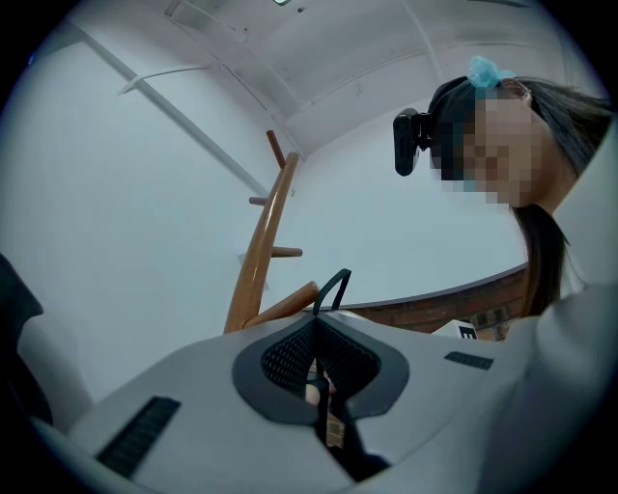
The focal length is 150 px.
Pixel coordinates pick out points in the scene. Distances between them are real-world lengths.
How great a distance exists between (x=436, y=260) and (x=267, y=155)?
4.328 ft

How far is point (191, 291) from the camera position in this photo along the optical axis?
505 millimetres

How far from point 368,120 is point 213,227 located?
5.909 ft

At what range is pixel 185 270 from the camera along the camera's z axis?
1.671 feet

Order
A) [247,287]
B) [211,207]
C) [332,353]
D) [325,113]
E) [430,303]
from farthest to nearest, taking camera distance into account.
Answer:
[325,113] → [211,207] → [430,303] → [247,287] → [332,353]

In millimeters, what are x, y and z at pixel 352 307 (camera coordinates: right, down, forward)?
(161, 231, 504)

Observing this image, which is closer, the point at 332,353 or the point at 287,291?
the point at 332,353

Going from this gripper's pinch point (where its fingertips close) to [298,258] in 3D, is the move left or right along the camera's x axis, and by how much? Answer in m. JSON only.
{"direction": "left", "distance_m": 0.065}

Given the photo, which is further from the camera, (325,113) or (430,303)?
(325,113)

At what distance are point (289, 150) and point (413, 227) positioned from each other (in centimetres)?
145.0

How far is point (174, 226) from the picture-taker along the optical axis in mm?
504

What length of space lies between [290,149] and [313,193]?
799mm

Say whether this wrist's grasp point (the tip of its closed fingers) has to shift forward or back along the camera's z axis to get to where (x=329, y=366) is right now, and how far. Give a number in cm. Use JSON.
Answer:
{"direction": "back", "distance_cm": 2.4}

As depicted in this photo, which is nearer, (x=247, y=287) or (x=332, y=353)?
(x=332, y=353)

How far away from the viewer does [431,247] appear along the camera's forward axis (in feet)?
1.353

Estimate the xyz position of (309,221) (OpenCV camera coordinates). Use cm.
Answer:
(0.0, -14.7, 89.0)

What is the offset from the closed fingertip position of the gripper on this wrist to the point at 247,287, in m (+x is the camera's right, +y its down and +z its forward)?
(-0.078, -0.006, 0.044)

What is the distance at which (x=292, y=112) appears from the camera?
4.292 ft

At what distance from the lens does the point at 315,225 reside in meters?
0.837

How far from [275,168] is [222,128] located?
1.698 ft

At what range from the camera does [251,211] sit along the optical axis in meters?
0.900

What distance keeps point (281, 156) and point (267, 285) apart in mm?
581

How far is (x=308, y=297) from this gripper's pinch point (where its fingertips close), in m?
0.022

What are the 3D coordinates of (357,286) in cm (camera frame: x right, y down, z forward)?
(17.7, 15.1, 51.0)

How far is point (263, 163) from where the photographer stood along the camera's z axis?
40.35 inches

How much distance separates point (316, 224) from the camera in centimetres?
83.6

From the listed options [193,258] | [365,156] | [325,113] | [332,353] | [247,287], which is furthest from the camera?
[325,113]
